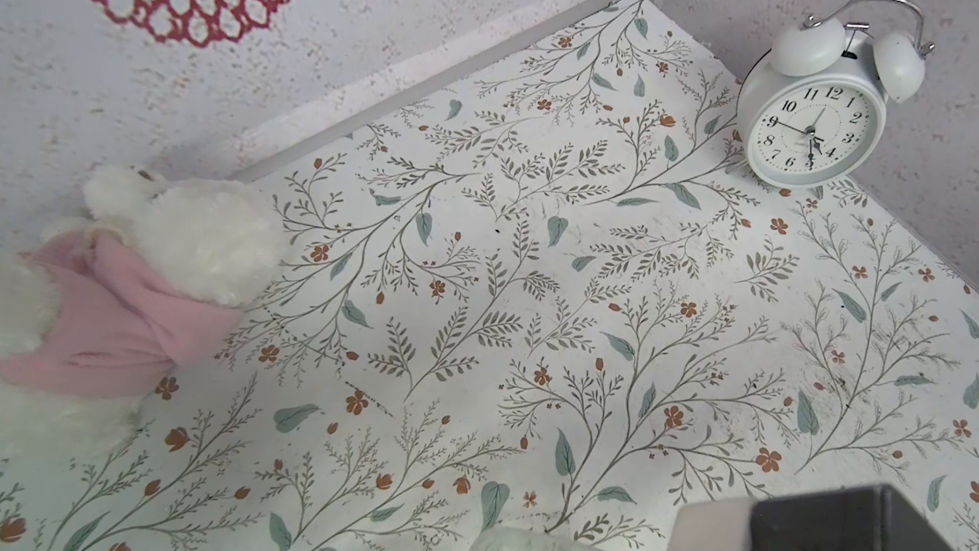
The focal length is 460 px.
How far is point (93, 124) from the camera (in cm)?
35.3
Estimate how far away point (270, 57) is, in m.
0.400
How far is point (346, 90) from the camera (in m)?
0.457
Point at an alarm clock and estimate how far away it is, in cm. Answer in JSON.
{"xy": [818, 87], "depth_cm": 36.0}
